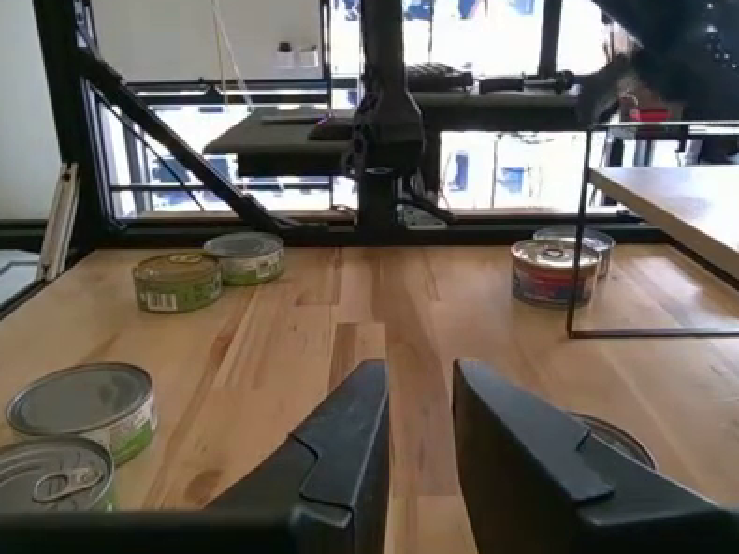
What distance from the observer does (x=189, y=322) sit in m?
0.56

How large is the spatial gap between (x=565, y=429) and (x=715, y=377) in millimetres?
456

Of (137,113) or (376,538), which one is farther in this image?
(137,113)

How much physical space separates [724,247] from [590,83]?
0.16m

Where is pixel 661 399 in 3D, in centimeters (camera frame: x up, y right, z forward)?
(-8.8, 20.9, 43.2)

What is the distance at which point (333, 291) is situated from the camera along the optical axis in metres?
0.63

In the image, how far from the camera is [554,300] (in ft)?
1.90

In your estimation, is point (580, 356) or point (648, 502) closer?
point (648, 502)

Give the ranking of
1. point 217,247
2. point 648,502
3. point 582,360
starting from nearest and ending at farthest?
point 648,502 → point 582,360 → point 217,247

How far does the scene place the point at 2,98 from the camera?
2700 millimetres

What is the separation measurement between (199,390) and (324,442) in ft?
1.32

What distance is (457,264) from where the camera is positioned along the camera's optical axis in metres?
0.70

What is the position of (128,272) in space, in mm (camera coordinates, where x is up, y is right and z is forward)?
(5, -271, 685)

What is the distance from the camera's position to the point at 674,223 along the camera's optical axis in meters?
0.35

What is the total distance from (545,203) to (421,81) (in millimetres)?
288

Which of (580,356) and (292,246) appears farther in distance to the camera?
(292,246)

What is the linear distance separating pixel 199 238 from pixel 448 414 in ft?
1.50

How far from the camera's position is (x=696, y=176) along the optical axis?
0.44m

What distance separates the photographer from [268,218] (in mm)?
757

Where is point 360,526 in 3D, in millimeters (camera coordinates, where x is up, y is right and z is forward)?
(-26, -1, 63)

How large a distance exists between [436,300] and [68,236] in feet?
1.42

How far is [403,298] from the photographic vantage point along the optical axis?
606mm

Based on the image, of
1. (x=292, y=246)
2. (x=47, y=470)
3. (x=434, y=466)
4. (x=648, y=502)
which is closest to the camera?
(x=648, y=502)
